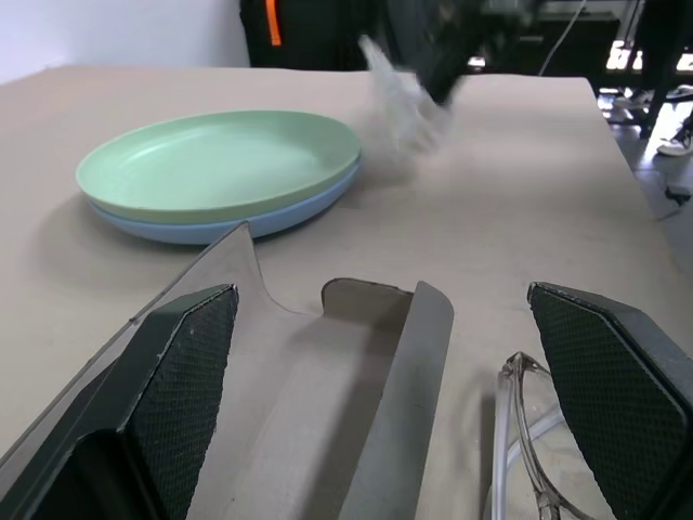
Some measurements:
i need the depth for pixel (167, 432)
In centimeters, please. 6.6
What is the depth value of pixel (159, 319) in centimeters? 7.5
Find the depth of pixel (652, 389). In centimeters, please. 6.1
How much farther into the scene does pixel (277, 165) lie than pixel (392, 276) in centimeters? 10.7
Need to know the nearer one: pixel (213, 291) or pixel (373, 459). pixel (213, 291)
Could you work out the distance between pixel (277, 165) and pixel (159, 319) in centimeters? 28.8
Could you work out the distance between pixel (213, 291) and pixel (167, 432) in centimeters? 3.4
